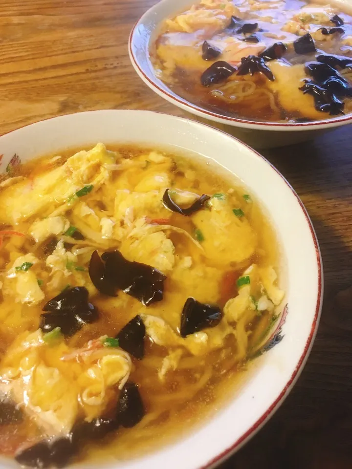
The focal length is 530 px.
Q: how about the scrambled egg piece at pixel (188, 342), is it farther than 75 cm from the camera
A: No
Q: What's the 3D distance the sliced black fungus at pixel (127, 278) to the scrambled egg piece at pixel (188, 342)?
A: 5.2 cm
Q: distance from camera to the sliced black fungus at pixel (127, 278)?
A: 31.7 cm
